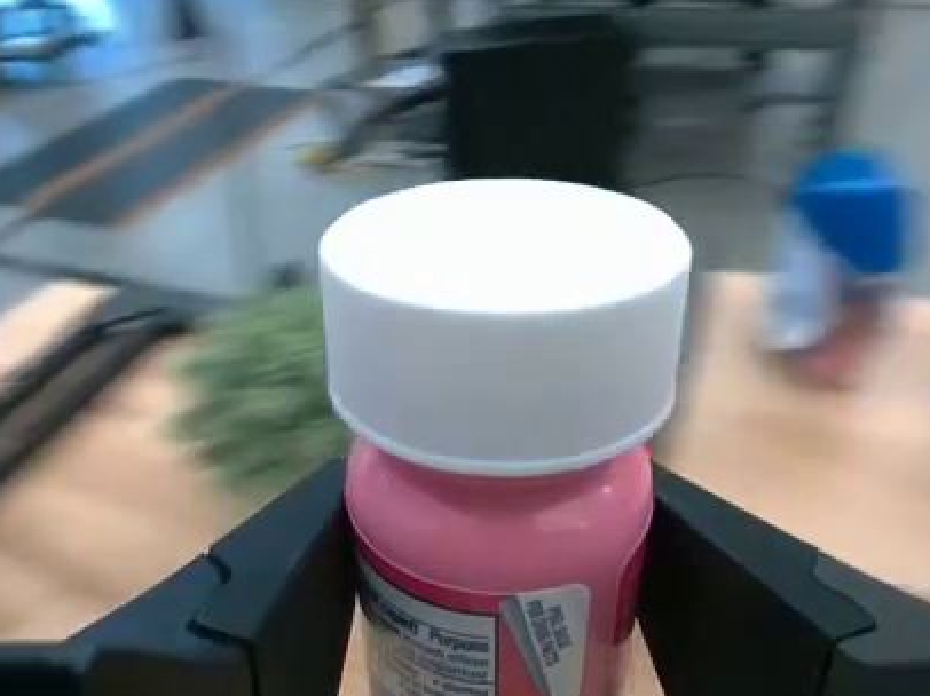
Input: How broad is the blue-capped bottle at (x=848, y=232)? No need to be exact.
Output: The breadth of the blue-capped bottle at (x=848, y=232) is about 5 cm.
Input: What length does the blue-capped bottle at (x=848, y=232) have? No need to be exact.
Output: Physically, the blue-capped bottle at (x=848, y=232) is about 10 cm in length.
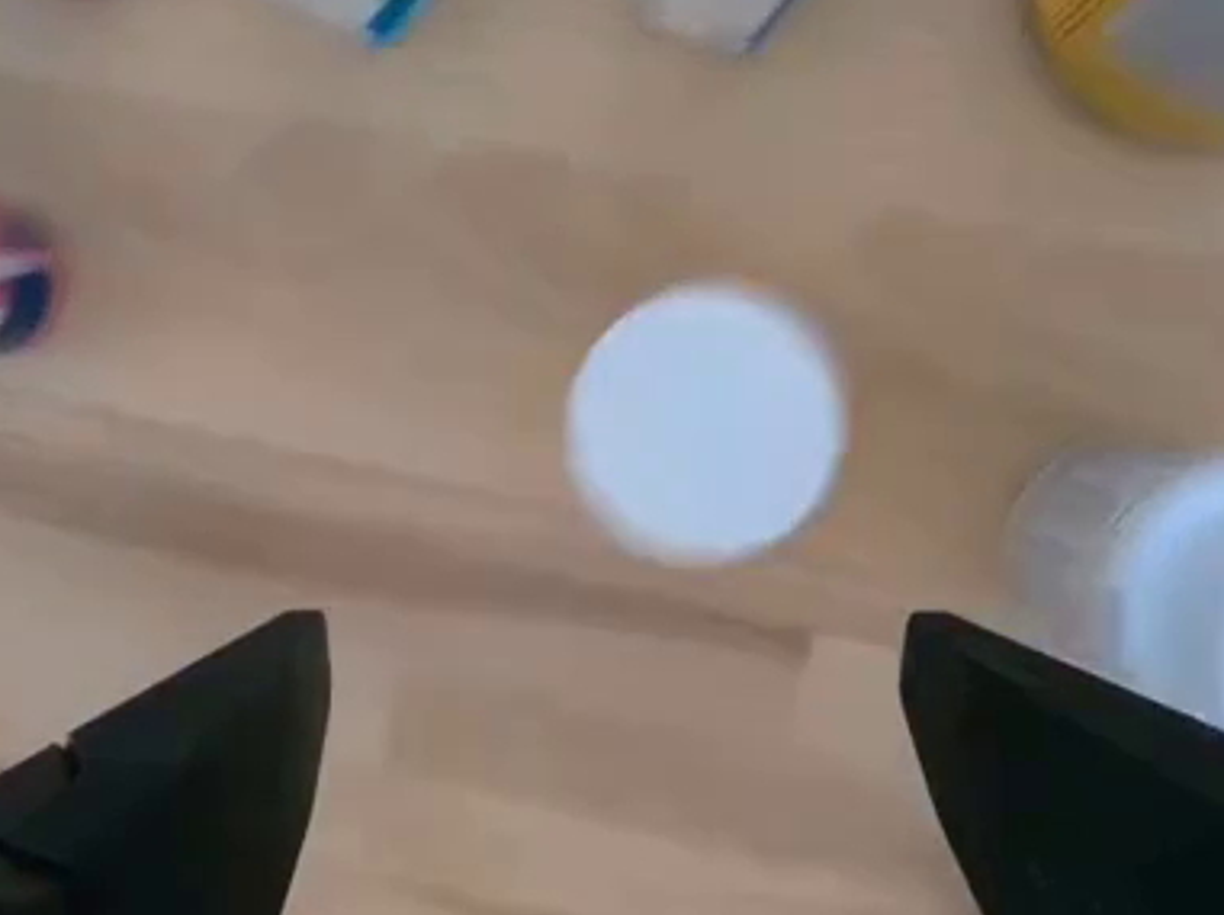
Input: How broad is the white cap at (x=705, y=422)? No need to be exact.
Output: The breadth of the white cap at (x=705, y=422) is about 4 cm.
